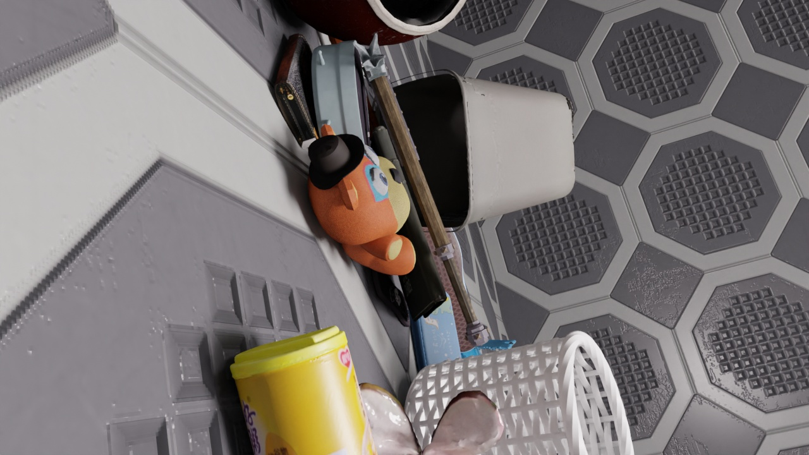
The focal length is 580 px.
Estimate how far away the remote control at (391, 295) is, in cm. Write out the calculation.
Opposite edges: (371, 270), (409, 326)
Physical size parallel to the image plane ≈ 8.5 cm
Size in the image = √((409 - 371)² + (326 - 270)²) = 68 px
Depth = focal length · physical size / size in the image = 580 · 8.5 / 68 = 72.5 cm
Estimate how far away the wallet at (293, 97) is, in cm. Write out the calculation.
Opposite edges: (292, 34), (301, 146)
Physical size parallel to the image plane ≈ 11.5 cm
Size in the image = √((301 - 292)² + (146 - 34)²) = 112 px
Depth = focal length · physical size / size in the image = 580 · 11.5 / 112 = 59.6 cm
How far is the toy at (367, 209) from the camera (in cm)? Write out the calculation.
Opposite edges: (354, 134), (371, 269)
Physical size parallel to the image plane ≈ 13.0 cm
Size in the image = √((371 - 354)² + (269 - 134)²) = 136 px
Depth = focal length · physical size / size in the image = 580 · 13.0 / 136 = 55.4 cm
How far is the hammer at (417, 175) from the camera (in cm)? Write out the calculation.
Opposite edges: (366, 47), (479, 346)
Physical size parallel to the image plane ≈ 33.4 cm
Size in the image = √((479 - 366)² + (346 - 47)²) = 320 px
Depth = focal length · physical size / size in the image = 580 · 33.4 / 320 = 60.5 cm
